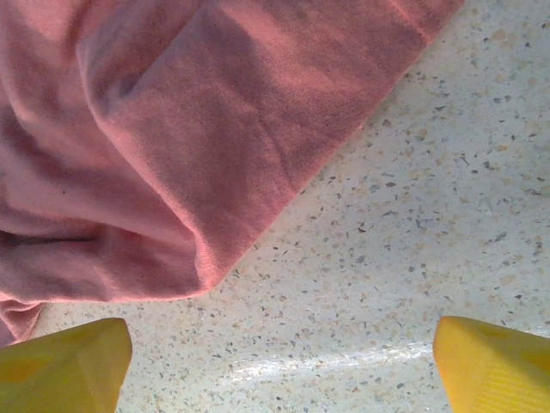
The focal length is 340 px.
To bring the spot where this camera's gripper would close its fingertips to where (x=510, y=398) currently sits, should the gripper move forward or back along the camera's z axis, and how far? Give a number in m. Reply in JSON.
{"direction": "back", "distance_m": 0.028}

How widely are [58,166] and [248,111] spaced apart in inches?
4.68

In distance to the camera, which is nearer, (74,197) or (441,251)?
(441,251)

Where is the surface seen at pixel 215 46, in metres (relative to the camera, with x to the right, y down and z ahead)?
(-0.023, -0.061, 0.125)

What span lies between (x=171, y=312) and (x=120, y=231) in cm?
5.1

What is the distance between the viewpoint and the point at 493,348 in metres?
0.07

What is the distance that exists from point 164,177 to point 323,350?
0.10 metres

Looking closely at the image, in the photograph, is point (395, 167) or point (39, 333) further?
point (39, 333)

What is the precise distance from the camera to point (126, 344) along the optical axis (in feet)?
0.31

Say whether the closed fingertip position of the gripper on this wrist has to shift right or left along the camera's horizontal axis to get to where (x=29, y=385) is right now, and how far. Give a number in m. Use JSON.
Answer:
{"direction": "left", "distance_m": 0.046}

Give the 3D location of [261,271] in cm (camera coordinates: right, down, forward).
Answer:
(-0.7, 2.9, 16.0)

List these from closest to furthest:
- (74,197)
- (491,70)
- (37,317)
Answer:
(491,70) < (74,197) < (37,317)

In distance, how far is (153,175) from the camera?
0.13 meters

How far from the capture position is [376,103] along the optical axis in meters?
0.12

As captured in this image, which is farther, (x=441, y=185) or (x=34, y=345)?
(x=441, y=185)

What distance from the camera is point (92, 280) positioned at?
170 mm

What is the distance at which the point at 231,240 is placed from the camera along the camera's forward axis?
14.3 cm

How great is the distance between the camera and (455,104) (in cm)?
12.4

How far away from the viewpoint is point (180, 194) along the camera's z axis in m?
0.14

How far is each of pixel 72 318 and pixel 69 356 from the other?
6.55 inches

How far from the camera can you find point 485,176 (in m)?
0.12

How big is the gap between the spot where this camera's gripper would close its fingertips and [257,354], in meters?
0.08

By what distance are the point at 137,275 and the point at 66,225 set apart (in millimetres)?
54

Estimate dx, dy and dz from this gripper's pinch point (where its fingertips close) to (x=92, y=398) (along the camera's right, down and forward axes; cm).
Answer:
(-4.4, 0.9, -1.6)

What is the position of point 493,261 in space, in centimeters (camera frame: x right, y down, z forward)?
(8.3, 1.9, 12.7)

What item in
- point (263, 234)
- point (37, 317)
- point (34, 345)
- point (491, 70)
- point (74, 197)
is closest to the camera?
point (34, 345)

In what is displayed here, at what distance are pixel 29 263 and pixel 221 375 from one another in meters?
0.12
